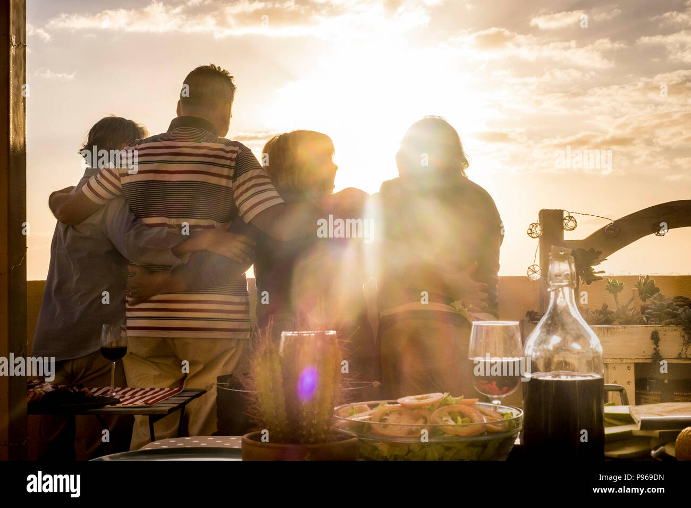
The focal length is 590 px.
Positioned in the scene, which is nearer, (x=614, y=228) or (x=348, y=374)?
(x=348, y=374)

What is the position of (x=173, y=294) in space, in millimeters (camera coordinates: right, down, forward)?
(-554, 131, 1901)

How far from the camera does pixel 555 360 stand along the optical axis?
91cm

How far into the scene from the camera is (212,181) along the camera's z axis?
1898 millimetres

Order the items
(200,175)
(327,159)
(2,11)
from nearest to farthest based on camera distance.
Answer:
(2,11)
(200,175)
(327,159)

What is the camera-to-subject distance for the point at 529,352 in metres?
0.94

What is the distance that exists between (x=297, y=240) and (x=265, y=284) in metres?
0.21

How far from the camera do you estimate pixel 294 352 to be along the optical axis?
66 centimetres

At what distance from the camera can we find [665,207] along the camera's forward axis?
4785 millimetres

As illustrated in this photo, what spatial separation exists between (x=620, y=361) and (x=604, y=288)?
1.08 meters

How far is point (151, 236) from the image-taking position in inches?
73.8

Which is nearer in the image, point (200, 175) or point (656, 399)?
point (200, 175)

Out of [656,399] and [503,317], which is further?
[503,317]

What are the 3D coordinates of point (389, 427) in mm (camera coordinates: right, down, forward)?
(59, 234, 797)

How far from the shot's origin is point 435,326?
6.97ft

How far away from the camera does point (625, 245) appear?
4598mm

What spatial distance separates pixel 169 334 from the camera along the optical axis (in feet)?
6.27

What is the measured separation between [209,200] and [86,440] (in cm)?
170

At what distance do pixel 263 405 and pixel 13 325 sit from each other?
0.62m

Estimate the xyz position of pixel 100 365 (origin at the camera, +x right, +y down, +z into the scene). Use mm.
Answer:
(-1121, 512, 2705)

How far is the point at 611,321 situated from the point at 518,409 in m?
3.34

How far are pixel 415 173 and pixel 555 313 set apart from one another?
1489 mm

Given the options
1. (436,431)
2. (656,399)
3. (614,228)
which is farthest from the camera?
(614,228)
